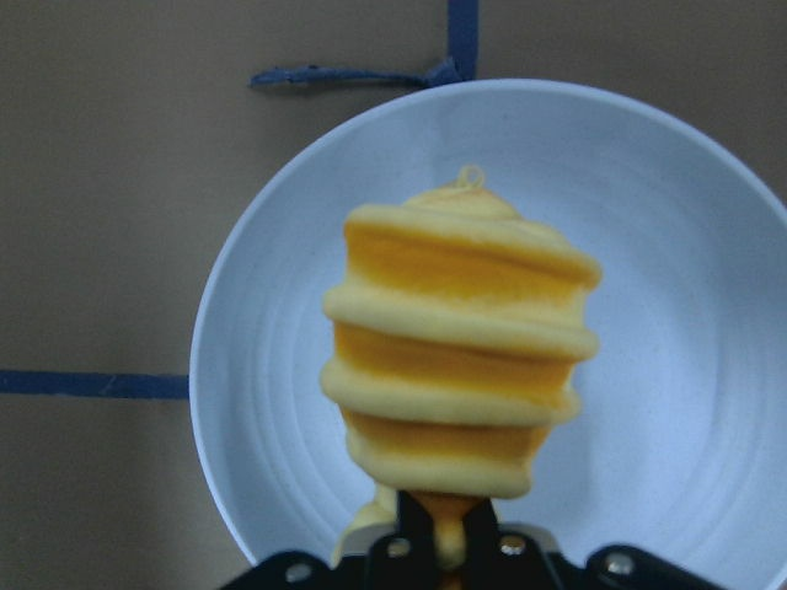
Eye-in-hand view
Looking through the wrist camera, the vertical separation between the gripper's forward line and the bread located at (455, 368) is 4.9 cm up.
